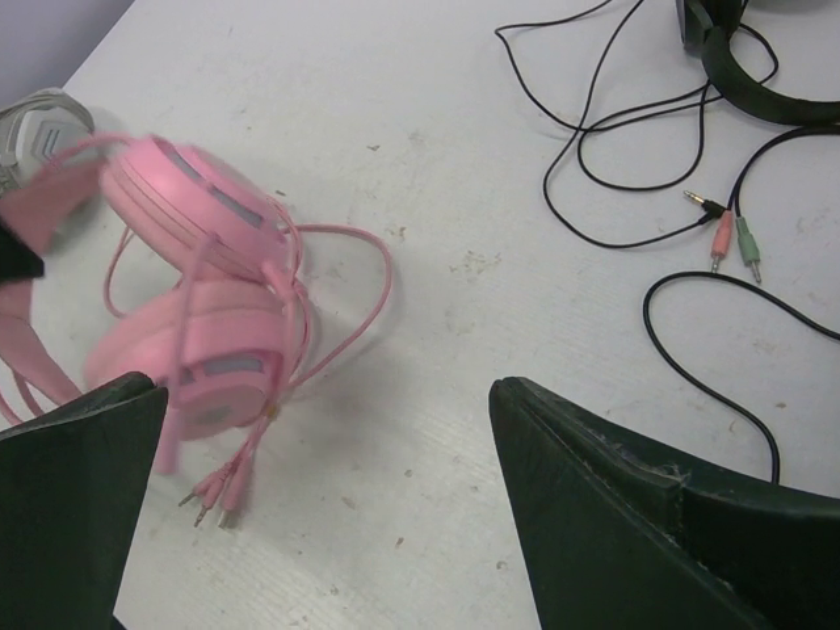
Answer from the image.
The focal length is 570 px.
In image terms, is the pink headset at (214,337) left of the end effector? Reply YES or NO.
YES
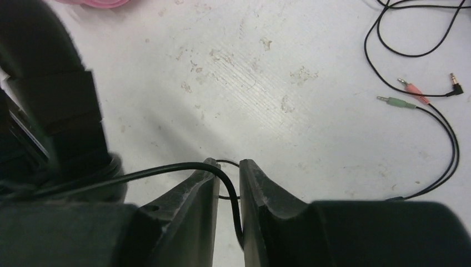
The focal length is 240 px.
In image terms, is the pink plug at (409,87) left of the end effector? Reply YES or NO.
NO
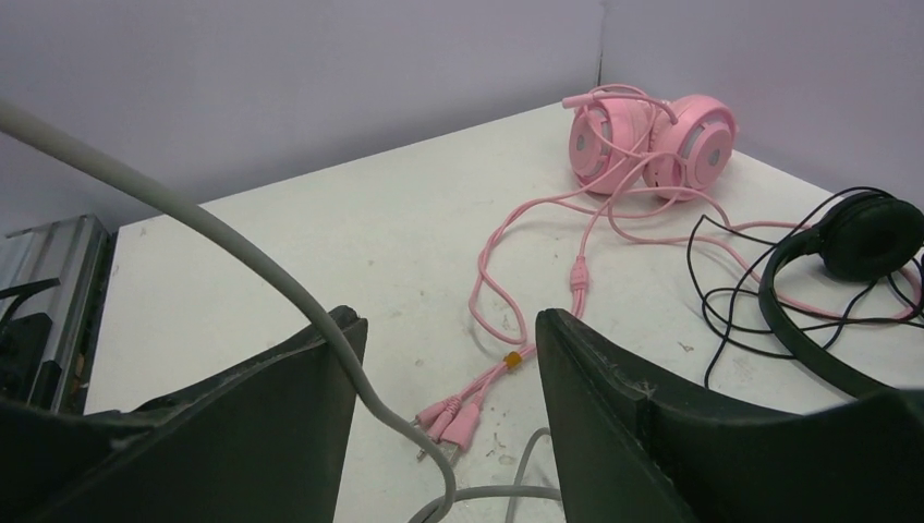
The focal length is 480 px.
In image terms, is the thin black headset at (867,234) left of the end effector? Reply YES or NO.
NO
